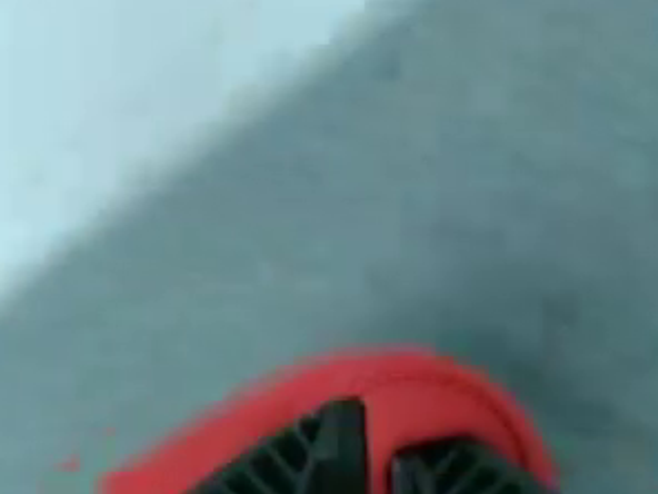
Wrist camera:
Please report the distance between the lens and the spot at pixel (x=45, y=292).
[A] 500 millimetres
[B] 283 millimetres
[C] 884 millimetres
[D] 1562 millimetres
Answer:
[A] 500 millimetres
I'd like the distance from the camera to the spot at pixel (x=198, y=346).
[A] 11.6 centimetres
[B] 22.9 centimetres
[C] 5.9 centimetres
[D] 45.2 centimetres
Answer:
[D] 45.2 centimetres
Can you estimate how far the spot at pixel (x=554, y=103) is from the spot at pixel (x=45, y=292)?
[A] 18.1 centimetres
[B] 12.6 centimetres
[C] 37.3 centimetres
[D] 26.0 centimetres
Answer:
[D] 26.0 centimetres
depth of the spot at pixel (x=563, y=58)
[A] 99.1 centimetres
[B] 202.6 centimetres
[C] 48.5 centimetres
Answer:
[C] 48.5 centimetres
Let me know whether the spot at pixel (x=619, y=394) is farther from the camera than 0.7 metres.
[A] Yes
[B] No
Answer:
[B] No
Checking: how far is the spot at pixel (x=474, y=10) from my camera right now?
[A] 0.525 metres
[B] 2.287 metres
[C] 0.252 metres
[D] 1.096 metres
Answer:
[A] 0.525 metres
